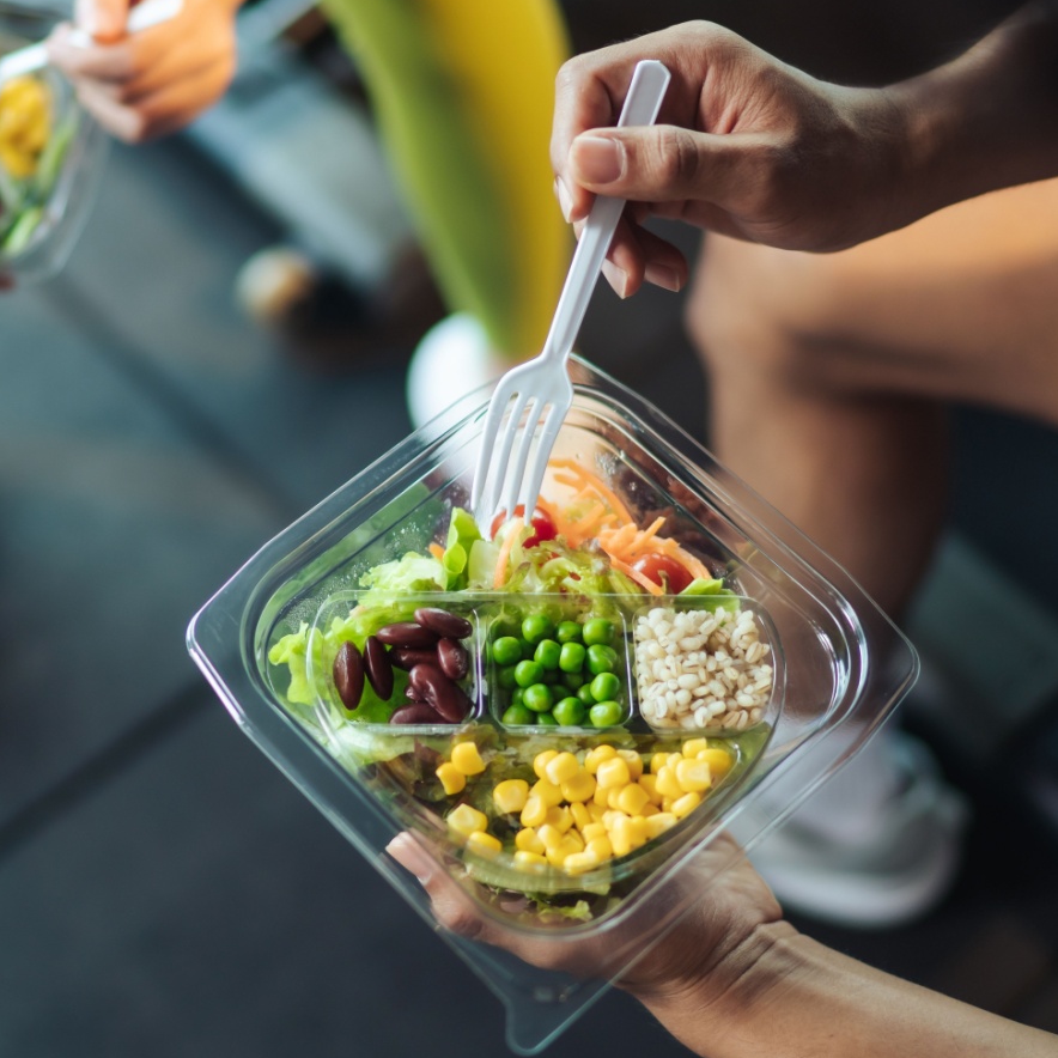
Measure the straight-line distance from the white plastic fork at [548, 372] to the fork handle at [603, 213].
Answer: 2 inches
Need to know how long the white plastic fork at [548, 372] is before moving on.
Answer: 6 inches
Quick check: width of the salad at [543, 692]?
Answer: 6 inches
Compute the norm of the vector from the clear plastic salad container at [555, 681] to the white sneaker at [874, 857].
Answer: 18 inches
Compute the real length of the fork handle at [603, 213].
Answer: 4 inches
Is it the white sneaker at [874, 857] or the white plastic fork at [548, 372] that's farther from the camera?
Answer: the white sneaker
what depth is the salad at [543, 692] at
Answer: 26 inches
